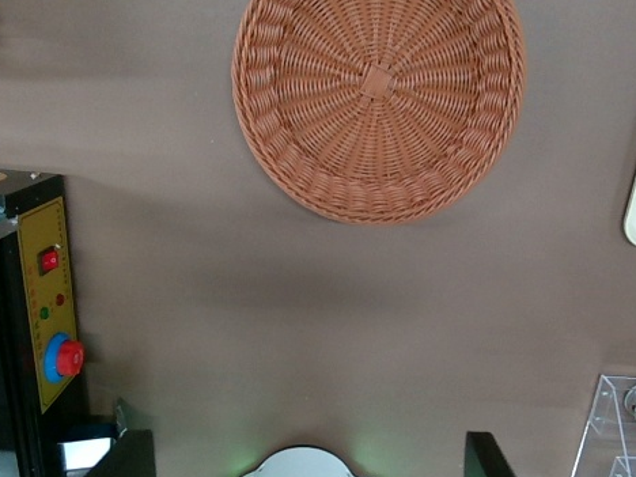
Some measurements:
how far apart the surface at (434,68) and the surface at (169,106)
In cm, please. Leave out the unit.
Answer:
29.3
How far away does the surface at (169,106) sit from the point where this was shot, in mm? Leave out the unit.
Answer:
605
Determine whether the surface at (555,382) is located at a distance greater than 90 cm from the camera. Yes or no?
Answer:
no
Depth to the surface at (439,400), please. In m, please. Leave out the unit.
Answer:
0.706
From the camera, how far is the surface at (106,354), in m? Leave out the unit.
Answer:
0.700
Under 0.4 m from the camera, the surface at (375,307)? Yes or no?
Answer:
no
